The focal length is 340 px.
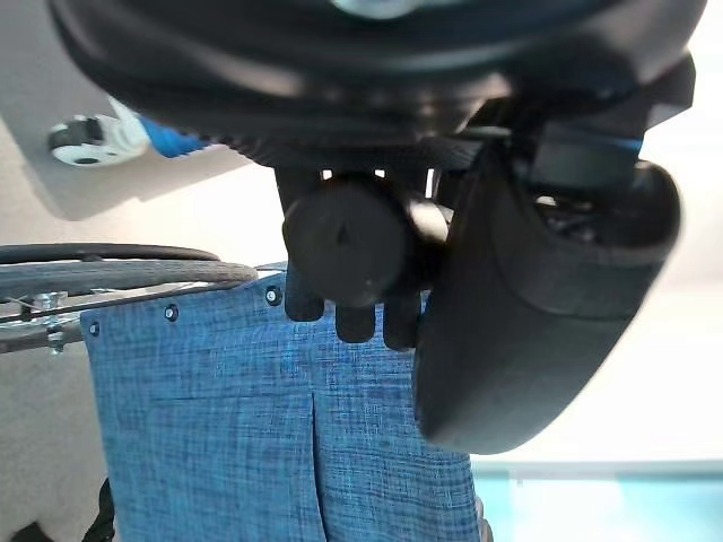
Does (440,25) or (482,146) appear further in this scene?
(482,146)

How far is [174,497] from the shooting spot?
0.269m

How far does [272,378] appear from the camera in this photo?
233 millimetres

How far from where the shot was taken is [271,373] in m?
0.233

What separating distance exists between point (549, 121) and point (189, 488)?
0.326 meters

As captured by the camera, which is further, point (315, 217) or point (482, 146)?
point (315, 217)

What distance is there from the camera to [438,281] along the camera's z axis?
78mm

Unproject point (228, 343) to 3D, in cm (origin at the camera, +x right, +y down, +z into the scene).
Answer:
(-10.7, 4.2, 24.5)

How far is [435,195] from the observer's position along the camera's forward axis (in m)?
0.118

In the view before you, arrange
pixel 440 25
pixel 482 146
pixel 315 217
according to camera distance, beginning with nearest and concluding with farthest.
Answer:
1. pixel 440 25
2. pixel 482 146
3. pixel 315 217

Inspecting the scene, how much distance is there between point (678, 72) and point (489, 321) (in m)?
0.046

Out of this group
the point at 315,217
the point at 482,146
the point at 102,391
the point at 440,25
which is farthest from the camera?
the point at 102,391

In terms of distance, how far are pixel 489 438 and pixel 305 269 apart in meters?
0.063

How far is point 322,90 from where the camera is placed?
48 millimetres

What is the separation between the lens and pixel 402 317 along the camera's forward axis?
0.112 meters

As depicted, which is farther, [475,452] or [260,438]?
[260,438]

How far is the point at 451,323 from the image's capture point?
7.4 cm

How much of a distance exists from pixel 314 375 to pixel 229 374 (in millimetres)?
70

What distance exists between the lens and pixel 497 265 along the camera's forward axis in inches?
2.39

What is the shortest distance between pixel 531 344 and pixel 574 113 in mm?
39

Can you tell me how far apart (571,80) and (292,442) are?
9.35 inches

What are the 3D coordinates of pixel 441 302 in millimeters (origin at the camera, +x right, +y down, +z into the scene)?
(14, 4, 77)

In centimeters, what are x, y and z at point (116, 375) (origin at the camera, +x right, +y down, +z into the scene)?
(-22.0, 7.6, 28.8)
